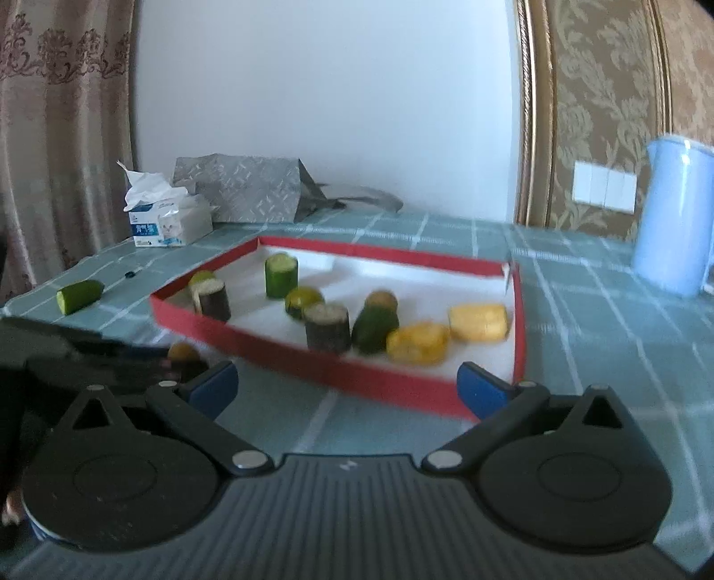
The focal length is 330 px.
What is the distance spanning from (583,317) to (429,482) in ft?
1.091

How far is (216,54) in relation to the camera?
792 mm

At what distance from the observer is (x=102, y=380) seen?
0.385 ft

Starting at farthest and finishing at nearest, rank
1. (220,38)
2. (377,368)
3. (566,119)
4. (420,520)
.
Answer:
1. (220,38)
2. (566,119)
3. (377,368)
4. (420,520)

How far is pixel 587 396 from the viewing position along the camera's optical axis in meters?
0.069

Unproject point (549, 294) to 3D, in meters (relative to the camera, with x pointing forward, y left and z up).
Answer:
(0.335, -0.234, -0.013)

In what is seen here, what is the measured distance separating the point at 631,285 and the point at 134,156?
1497mm

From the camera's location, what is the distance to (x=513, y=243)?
0.487m

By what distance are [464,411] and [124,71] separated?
1412mm

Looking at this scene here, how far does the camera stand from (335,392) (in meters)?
0.218

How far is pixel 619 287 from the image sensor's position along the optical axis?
34.1 centimetres

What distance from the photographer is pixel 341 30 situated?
0.677 m

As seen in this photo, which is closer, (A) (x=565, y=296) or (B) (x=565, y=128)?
(A) (x=565, y=296)

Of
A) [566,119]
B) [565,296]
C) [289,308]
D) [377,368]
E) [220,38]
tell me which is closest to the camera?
[377,368]

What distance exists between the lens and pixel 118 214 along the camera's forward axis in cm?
100.4

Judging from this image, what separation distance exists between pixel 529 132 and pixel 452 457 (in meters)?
0.712

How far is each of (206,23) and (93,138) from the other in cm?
53.7

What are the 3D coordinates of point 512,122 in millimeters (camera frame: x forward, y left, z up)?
(652, -391, 381)

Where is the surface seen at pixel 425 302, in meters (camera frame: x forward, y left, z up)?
(0.321, -0.077, -0.019)

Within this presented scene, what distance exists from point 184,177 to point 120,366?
1.844 ft

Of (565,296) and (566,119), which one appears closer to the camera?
(565,296)

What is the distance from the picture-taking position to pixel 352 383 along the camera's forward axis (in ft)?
0.679

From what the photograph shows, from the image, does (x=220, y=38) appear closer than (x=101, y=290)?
No
